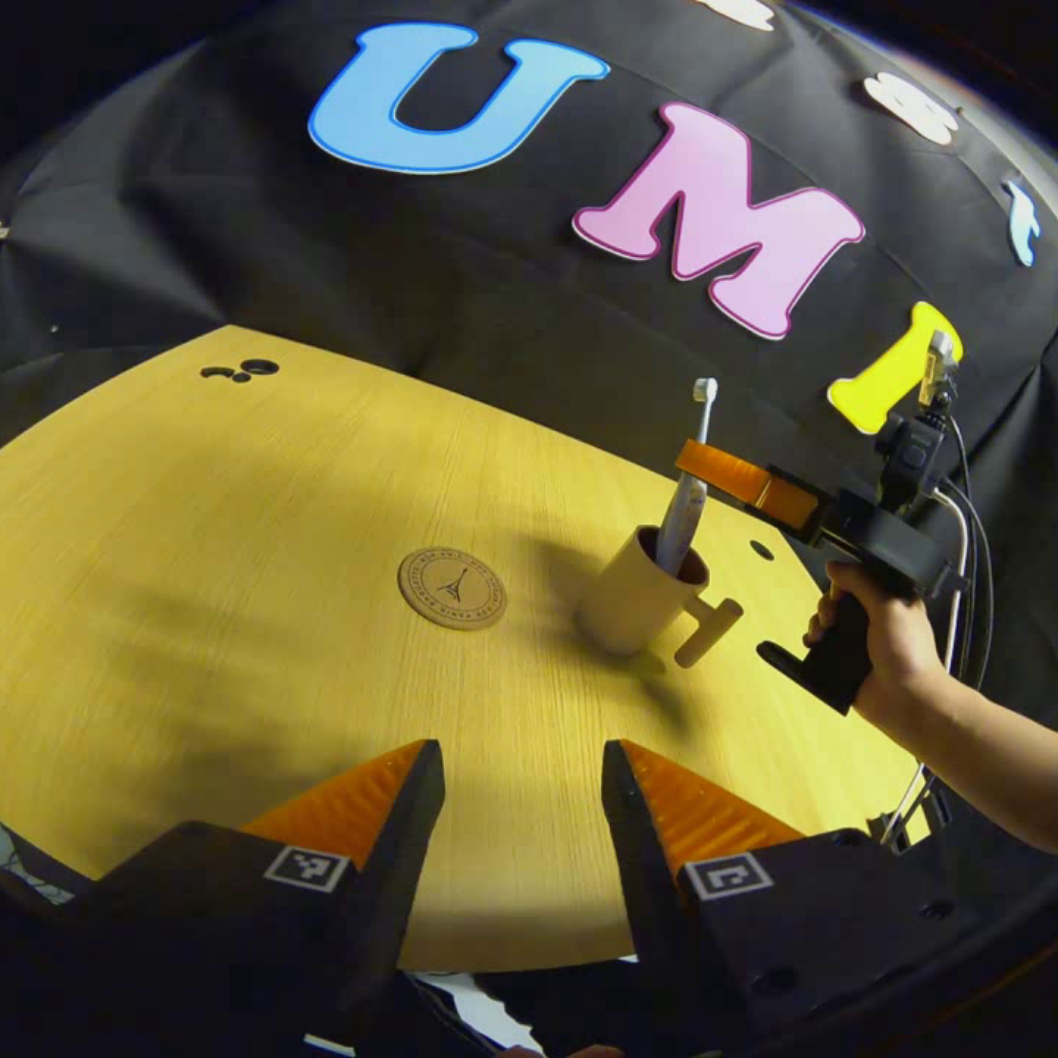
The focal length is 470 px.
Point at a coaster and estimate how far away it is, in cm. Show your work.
Pixel: (451, 588)
Edge pixels: (400, 562), (503, 614)
Span in pixels = √((503 − 400)² + (614 − 562)²) = 115 px
Real span ≈ 9.4 cm
Depth = focal length × real span / span in pixels = 470 × 9.4 / 115 = 38.4 cm
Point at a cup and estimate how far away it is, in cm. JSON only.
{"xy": [635, 594], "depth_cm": 36.4}
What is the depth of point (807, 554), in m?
0.897
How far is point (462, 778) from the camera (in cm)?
24.3
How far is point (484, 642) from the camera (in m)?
0.340
